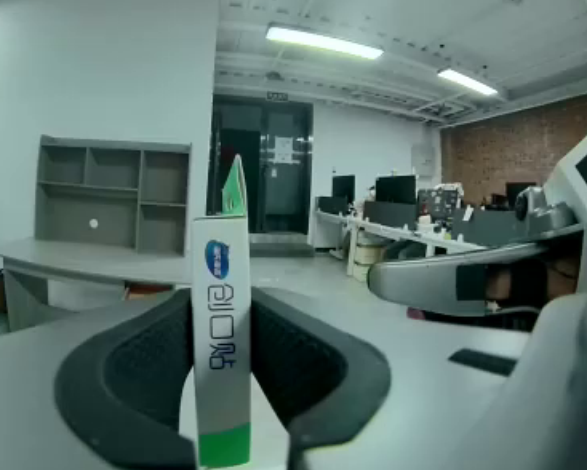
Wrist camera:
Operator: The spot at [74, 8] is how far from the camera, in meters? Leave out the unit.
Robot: 0.65
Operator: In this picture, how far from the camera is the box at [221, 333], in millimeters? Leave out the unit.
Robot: 97
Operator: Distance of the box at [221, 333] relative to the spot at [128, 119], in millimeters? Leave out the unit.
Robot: 1401
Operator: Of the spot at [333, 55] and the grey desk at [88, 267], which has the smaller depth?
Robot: grey desk at [88, 267]
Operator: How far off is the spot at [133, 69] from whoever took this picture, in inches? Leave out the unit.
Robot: 37
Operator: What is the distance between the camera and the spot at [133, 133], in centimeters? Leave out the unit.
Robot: 103
